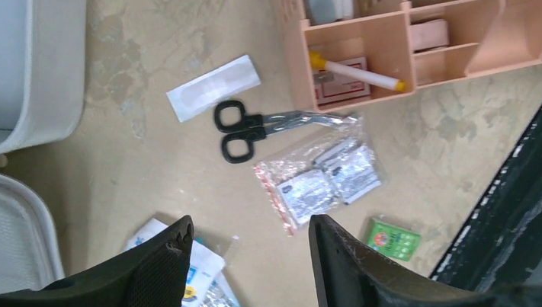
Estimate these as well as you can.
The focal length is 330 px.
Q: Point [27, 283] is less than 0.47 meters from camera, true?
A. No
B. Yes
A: B. Yes
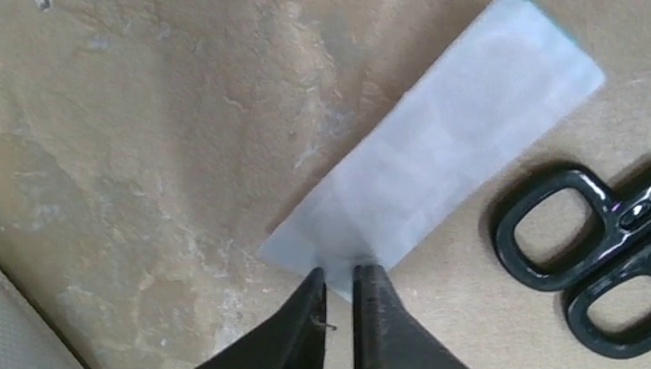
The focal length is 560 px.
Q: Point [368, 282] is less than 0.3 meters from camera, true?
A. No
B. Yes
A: B. Yes
